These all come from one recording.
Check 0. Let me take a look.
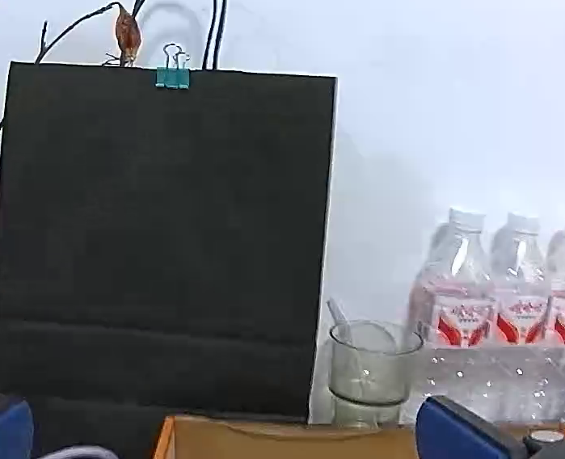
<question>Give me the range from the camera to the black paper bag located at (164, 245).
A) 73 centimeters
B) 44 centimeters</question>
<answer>B</answer>
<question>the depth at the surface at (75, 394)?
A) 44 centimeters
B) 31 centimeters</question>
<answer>A</answer>
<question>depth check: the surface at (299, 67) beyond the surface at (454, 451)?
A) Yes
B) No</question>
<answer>A</answer>
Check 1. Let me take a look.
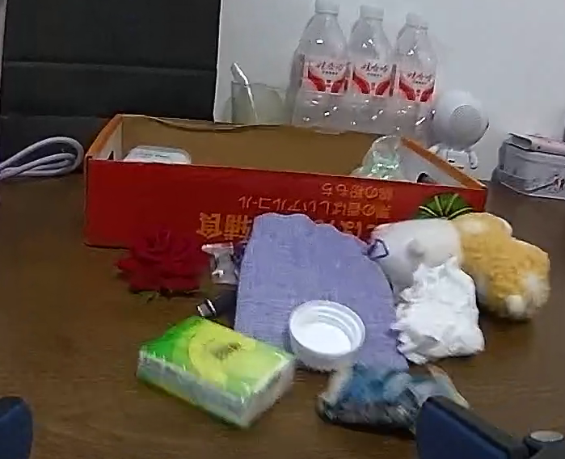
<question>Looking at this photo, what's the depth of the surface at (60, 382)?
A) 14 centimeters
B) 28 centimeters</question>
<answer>B</answer>
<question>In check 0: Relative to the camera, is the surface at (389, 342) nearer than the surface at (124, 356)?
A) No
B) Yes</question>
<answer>A</answer>
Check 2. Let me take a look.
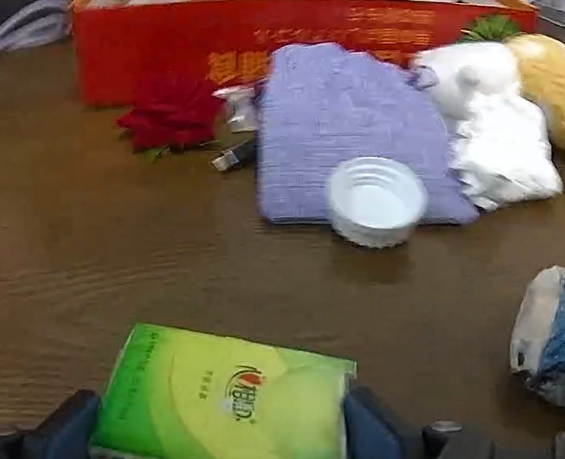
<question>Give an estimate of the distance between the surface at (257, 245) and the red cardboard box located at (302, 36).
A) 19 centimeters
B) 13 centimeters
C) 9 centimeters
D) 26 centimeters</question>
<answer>A</answer>
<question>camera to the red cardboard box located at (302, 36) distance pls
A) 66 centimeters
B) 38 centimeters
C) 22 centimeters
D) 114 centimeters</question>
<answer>B</answer>
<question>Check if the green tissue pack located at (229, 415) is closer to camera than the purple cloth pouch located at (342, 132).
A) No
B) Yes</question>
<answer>B</answer>
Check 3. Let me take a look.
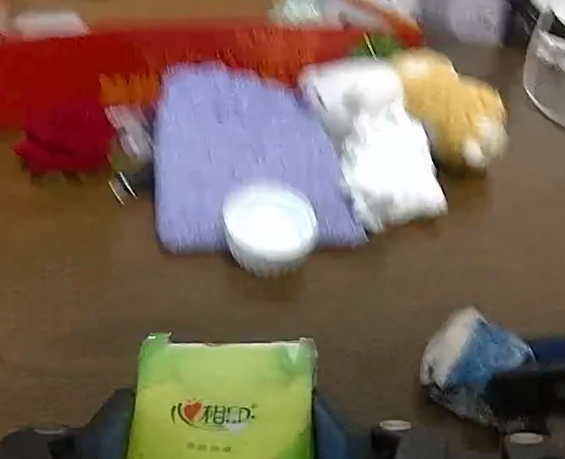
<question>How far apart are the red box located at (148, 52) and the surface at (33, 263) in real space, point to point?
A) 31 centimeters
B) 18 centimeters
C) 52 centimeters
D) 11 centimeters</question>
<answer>B</answer>
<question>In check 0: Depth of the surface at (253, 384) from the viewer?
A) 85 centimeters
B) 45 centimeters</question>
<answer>B</answer>
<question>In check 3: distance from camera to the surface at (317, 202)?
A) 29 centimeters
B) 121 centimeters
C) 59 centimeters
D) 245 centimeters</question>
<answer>A</answer>
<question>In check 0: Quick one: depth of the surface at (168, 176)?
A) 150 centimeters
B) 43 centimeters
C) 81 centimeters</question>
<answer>B</answer>
